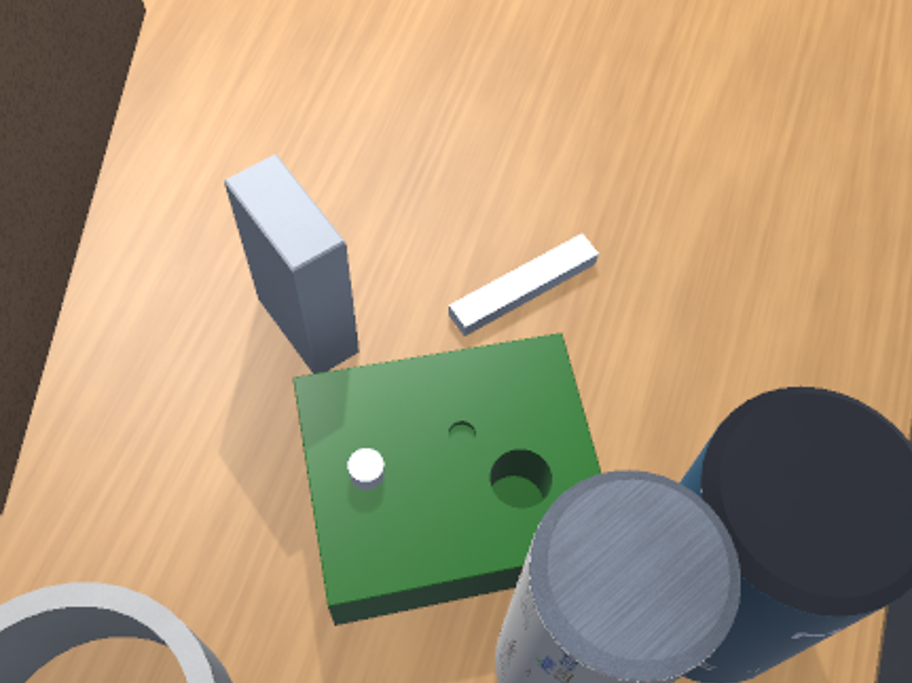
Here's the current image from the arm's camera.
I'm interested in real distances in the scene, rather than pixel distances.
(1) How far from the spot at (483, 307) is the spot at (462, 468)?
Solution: 83 millimetres
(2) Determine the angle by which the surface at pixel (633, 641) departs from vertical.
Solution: 90 deg
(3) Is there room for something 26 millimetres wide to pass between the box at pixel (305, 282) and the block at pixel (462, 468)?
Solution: no
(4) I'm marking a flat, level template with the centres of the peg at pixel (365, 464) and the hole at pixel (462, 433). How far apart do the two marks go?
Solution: 37 millimetres
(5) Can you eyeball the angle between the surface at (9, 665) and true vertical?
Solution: 0 deg
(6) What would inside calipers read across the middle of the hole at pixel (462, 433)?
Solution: 10 millimetres
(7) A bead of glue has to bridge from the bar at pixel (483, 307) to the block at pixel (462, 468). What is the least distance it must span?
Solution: 20 millimetres
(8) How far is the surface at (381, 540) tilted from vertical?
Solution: 90 deg
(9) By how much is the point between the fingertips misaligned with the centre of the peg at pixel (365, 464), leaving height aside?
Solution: 125 millimetres
